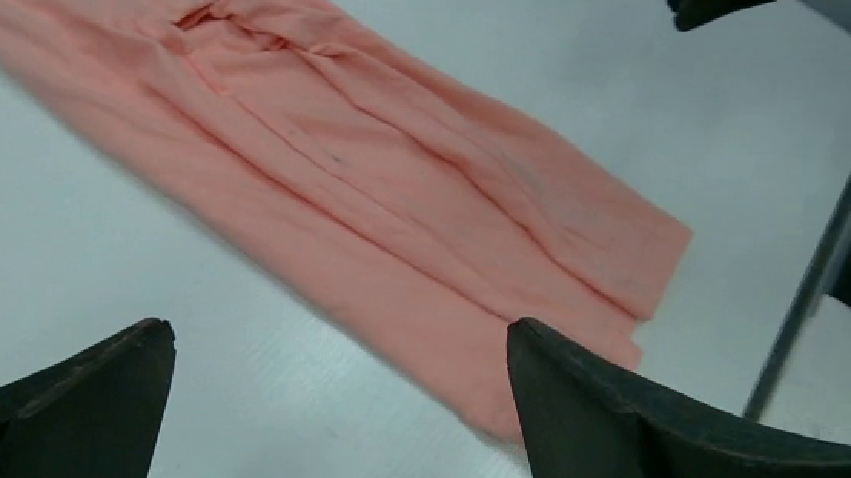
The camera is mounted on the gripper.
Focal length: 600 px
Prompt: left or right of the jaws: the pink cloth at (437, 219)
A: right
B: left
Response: A

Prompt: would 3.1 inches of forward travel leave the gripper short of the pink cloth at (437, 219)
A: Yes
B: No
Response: A

